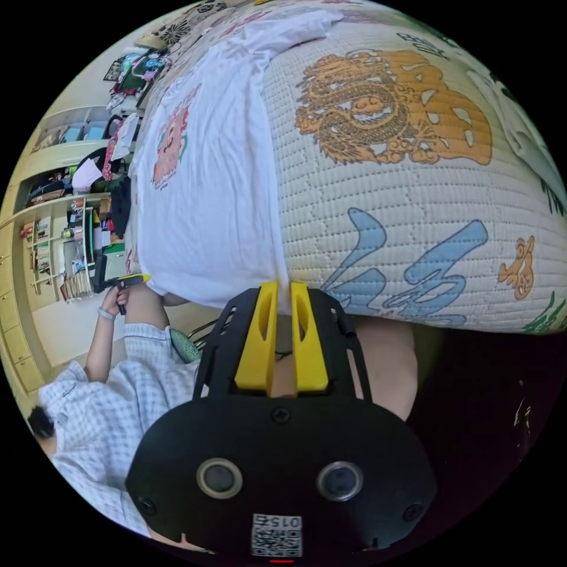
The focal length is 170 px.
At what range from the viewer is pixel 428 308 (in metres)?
0.091

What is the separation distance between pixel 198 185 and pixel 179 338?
0.323 meters

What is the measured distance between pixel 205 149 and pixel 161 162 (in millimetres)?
184

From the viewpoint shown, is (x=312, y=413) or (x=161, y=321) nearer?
(x=312, y=413)

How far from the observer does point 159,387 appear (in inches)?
7.83

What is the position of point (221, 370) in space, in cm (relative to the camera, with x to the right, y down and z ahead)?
(-2.6, 3.4, 6.2)

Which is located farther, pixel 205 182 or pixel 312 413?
pixel 205 182

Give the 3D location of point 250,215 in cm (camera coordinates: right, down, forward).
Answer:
(-3.0, -6.5, 13.8)

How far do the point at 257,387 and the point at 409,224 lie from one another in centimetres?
11.5

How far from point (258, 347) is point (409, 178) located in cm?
12.8

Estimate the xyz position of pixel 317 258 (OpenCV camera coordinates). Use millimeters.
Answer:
(24, -22, 117)

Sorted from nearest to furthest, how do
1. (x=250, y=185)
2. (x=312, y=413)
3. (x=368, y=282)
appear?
(x=312, y=413)
(x=368, y=282)
(x=250, y=185)

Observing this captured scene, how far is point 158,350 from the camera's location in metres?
0.301

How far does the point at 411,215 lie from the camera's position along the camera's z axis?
0.075m

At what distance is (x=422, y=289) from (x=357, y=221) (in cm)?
6.2

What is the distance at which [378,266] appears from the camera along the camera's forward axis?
96 millimetres

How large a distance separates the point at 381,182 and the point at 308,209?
5.3 cm

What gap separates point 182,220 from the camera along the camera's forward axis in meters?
0.197

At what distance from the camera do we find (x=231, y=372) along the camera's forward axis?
0.061m

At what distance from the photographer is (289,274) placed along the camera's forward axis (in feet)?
0.450

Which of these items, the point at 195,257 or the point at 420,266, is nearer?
the point at 420,266

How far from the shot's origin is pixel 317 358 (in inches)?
2.67

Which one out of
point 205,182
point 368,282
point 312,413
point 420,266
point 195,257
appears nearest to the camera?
point 312,413
